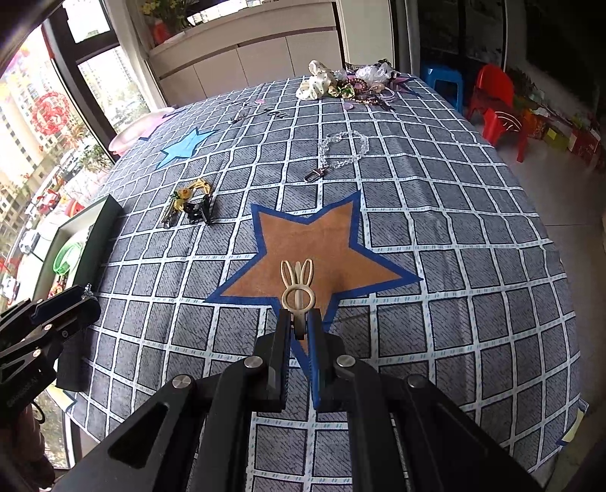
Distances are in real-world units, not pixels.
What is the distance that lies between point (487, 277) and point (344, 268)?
0.123 metres

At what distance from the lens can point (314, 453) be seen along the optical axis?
10.9 centimetres

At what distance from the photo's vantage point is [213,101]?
47.5 centimetres

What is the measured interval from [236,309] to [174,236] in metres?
0.120

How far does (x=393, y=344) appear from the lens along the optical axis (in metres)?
0.136

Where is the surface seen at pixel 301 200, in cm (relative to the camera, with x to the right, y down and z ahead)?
(0.5, -5.5, 21.4)

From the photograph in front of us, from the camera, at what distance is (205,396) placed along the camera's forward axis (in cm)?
6.0

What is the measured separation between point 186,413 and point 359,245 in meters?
0.162

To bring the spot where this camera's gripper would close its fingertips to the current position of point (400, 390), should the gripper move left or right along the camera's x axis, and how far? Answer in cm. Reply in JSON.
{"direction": "right", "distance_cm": 3.2}

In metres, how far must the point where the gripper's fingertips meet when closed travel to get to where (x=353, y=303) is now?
0.047

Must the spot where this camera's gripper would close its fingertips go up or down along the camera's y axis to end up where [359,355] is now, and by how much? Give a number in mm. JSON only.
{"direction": "down", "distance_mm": 26}

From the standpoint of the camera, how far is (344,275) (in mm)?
169

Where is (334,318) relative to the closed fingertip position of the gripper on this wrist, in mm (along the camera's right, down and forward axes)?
(25, 5, 25)

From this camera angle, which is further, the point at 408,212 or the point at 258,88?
the point at 258,88

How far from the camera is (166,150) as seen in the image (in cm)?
36.5

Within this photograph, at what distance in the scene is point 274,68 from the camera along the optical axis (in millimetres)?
1017

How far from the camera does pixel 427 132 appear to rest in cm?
25.4

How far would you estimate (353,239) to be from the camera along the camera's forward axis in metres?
0.183

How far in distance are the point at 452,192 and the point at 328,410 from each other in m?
0.228

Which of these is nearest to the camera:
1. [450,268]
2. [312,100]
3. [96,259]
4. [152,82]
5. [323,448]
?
[323,448]

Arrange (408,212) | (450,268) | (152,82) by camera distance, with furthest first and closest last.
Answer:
(152,82) > (408,212) > (450,268)

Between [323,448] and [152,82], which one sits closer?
[323,448]

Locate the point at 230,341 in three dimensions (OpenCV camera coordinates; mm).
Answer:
(-49, 61, 159)

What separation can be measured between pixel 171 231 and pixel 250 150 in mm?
143

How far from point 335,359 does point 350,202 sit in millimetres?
158

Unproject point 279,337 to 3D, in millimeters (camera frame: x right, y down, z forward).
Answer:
(-7, 32, 90)

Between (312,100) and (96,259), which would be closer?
(96,259)
